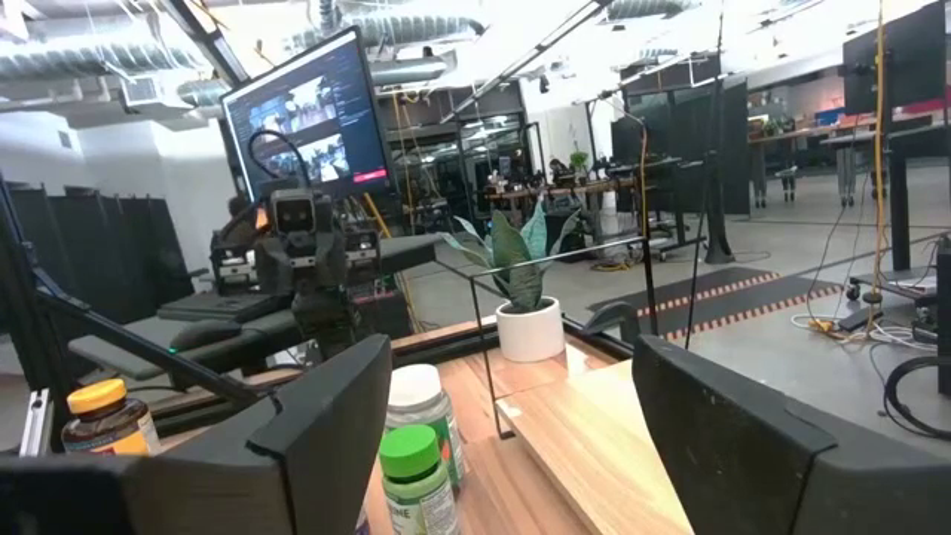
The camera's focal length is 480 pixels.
<question>Please report the distance between the fingertips and the white cap. Give it in cm. Tell me briefly.</question>
<answer>The gap is 31.6 cm.</answer>
